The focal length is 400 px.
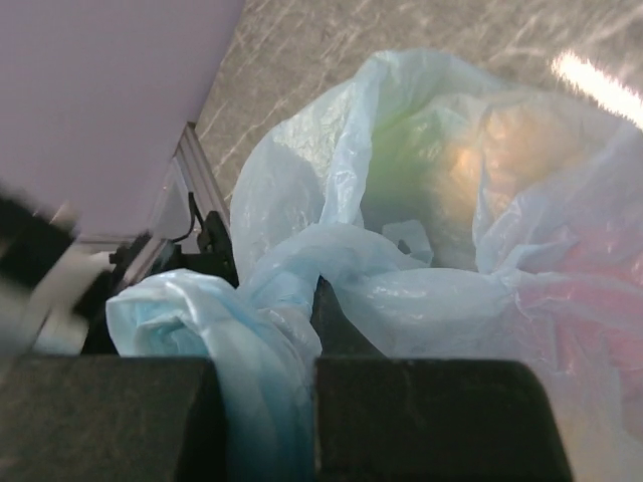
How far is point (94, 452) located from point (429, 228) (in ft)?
0.785

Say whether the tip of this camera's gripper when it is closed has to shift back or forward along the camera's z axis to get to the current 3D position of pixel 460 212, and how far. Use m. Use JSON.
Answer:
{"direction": "forward", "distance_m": 0.096}

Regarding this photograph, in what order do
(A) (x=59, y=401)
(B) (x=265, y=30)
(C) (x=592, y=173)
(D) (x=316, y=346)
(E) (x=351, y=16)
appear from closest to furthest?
(A) (x=59, y=401) < (D) (x=316, y=346) < (C) (x=592, y=173) < (E) (x=351, y=16) < (B) (x=265, y=30)

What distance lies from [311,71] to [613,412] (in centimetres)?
39.5

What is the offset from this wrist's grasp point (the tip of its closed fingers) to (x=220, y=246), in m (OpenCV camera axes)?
(-0.147, -0.008, 0.404)

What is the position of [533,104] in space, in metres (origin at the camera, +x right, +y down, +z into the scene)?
(0.128, -0.084, 0.244)

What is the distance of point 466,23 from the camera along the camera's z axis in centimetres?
29.6

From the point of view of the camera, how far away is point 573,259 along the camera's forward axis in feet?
0.699

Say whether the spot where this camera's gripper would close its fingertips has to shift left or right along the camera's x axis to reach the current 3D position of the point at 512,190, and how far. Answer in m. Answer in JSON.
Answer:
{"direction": "right", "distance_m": 0.112}

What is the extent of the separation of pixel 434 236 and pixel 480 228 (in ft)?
0.109

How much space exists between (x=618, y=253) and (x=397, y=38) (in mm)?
249

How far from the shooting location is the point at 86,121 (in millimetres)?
601

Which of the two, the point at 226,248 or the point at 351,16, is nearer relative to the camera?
the point at 351,16

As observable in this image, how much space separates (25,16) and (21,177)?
255mm

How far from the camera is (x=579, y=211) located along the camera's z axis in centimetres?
21.6

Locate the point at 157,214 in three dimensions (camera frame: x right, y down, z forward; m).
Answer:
(-0.342, -0.049, 0.784)

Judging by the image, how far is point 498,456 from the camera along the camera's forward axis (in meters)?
0.029

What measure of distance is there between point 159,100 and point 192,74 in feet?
0.227

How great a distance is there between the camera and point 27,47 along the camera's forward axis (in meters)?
0.500

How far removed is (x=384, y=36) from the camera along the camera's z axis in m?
0.357

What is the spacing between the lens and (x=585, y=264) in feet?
0.692

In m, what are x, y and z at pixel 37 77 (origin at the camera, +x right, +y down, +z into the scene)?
(-0.395, -0.218, 0.529)

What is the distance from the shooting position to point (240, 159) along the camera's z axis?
0.544 metres

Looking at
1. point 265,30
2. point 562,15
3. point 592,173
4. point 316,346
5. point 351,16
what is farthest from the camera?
point 265,30

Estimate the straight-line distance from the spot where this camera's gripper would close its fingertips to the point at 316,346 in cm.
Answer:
6.5

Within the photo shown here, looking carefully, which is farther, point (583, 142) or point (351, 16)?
point (351, 16)

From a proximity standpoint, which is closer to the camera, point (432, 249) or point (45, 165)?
point (432, 249)
